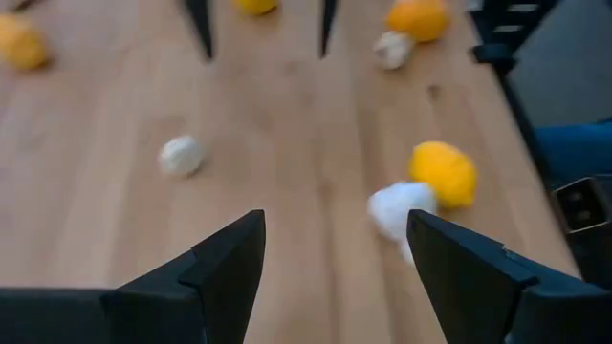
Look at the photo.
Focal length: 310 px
Which lateral direction should the end effector move to get clear of the yellow lemon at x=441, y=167?
Answer: Left.
In this image, should the gripper shift left or right to widen the gap between itself and the whitish garlic bulb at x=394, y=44?
Answer: Left.
Vertically in the frame, which direction is the whitish garlic bulb from the yellow lemon: down or up?
Answer: Up.
So if the arm pushes the gripper 0.2 m forward, do the fingertips end up past the whitish garlic bulb or not?
Answer: No.
